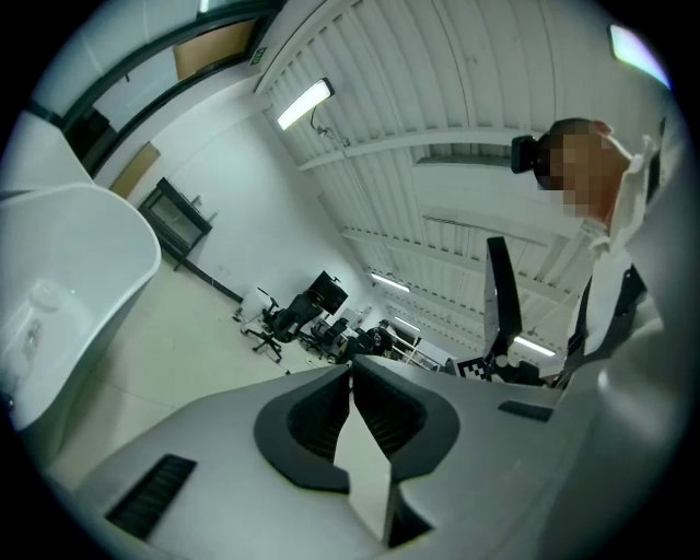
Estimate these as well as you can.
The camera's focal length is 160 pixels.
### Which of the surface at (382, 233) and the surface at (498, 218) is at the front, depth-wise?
the surface at (498, 218)

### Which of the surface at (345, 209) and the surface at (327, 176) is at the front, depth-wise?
the surface at (327, 176)

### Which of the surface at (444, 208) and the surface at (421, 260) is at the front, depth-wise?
the surface at (444, 208)

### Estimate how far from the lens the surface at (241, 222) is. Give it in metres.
2.43 m

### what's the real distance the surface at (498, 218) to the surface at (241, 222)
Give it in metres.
3.48 m

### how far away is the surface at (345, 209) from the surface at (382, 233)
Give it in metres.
0.94 m

